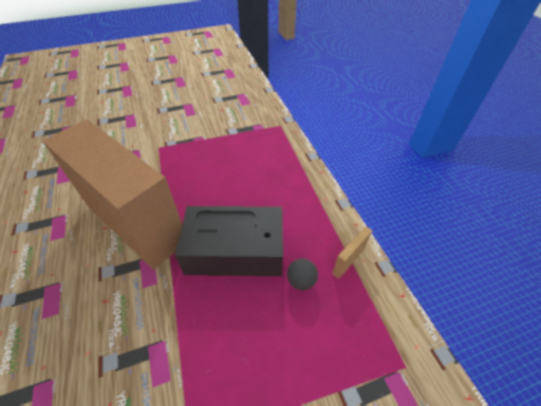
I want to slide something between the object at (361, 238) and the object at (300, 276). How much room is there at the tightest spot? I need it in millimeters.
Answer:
Approximately 34 millimetres
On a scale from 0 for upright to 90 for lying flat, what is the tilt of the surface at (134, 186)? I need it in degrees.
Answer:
Approximately 90°
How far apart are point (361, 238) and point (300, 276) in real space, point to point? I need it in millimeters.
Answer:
Approximately 134 millimetres
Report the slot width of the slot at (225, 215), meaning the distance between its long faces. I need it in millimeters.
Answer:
Approximately 25 millimetres
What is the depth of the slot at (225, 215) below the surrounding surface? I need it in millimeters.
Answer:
Approximately 5 millimetres
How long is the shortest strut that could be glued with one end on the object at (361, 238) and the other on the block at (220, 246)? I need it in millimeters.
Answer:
Approximately 96 millimetres
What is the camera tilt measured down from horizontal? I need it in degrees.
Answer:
Approximately 50°
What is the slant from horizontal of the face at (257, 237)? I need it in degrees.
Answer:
Approximately 0°
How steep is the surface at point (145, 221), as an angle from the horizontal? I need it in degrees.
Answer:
Approximately 90°
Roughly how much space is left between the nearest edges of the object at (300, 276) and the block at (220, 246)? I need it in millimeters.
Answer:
Approximately 9 millimetres
